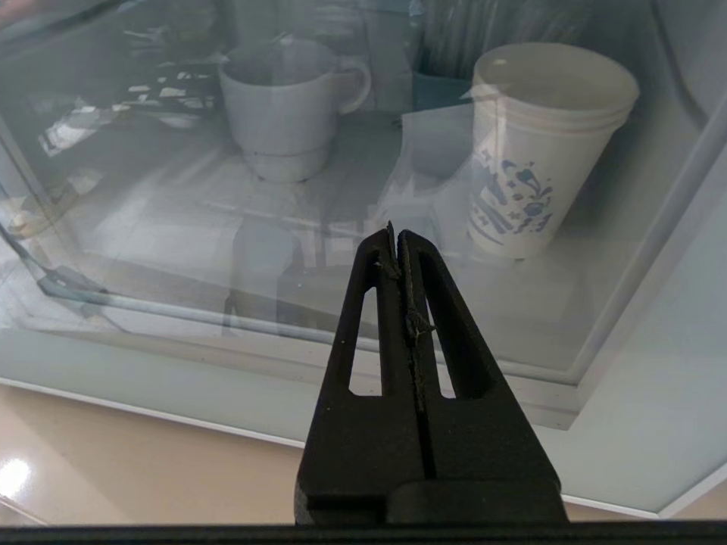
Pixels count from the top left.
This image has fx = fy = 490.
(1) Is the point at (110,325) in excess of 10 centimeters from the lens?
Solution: yes
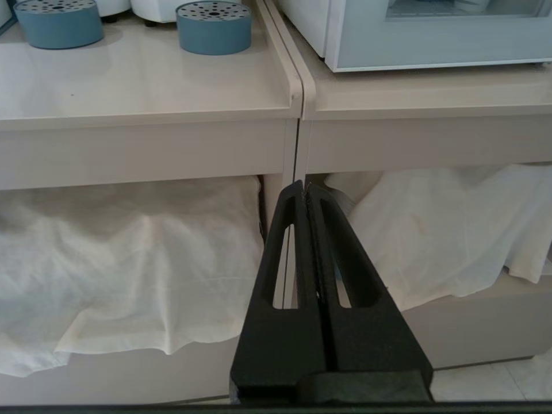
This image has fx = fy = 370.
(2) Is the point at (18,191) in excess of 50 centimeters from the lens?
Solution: yes
